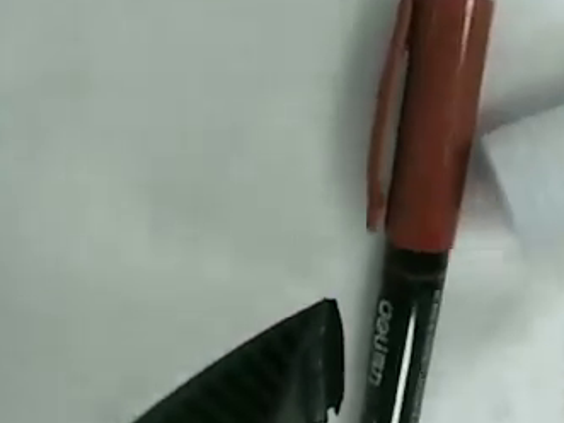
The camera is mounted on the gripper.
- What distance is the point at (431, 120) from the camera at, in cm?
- about 11.5 cm
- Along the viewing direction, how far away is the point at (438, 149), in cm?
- about 11.6 cm
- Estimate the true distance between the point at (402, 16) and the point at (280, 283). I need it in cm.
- about 5.1 cm
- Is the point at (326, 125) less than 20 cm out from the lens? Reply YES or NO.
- YES
